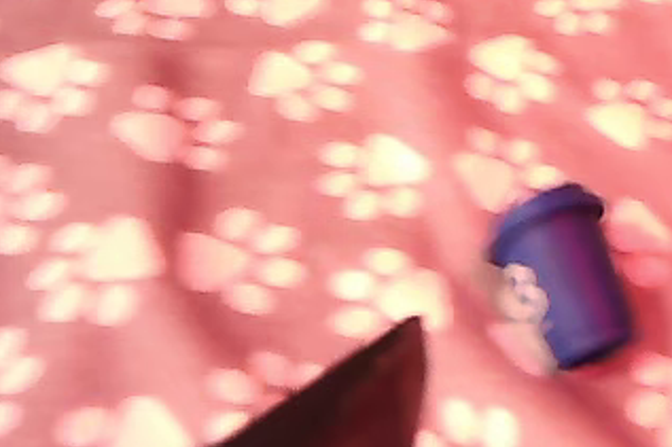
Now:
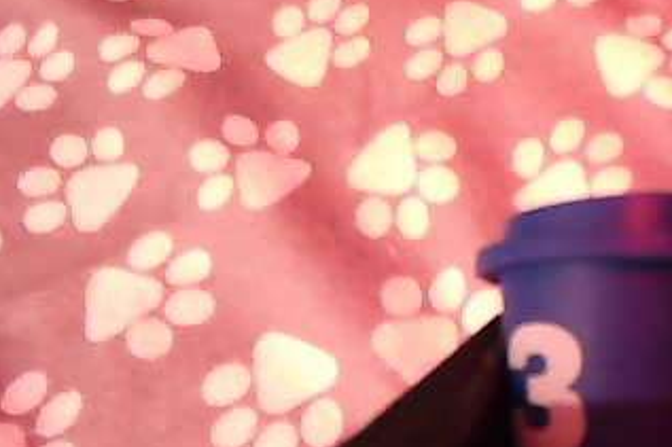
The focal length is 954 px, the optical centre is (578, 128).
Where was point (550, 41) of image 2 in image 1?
[648, 23]
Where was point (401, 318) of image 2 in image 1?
[478, 153]
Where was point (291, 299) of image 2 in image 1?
[404, 119]
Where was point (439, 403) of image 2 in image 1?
on the gripper
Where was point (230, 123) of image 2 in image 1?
out of view
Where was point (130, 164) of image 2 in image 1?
out of view
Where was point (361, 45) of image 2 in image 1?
out of view
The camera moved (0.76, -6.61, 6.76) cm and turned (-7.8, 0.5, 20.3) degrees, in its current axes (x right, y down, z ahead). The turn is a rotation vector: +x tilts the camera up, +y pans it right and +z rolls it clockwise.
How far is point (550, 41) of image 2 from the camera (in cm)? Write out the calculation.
Same point in image 1: (648, 23)
Lens distortion: small
With the camera's turn undone = (648, 23) rotated by (7.8, -0.5, -20.3) degrees = (577, -125)
Parallax in y = -125 - 41 = -166 px
Pixels from centre = -125 - 128 = -253 px
Depth = (focal length * move down - pixels from centre * move ahead) / parallax = (954 * (-6.61) - (-253) * 6.76) / (-166) = (-6305.94 - (-1710.28)) / (-166) = -4595.66 / (-166) = 27.7 cm
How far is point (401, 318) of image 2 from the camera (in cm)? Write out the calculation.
Same point in image 1: (478, 153)
Lens distortion: small
With the camera's turn undone = (478, 153) rotated by (7.8, -0.5, -20.3) degrees = (462, 60)
Parallax in y = 60 - 318 = -258 px
Pixels from centre = 60 - 128 = -68 px
Depth = (focal length * move down - pixels from centre * move ahead) / parallax = (954 * (-6.61) - (-68) * 6.76) / (-258) = (-6305.94 - (-459.68)) / (-258) = -5846.26 / (-258) = 22.7 cm
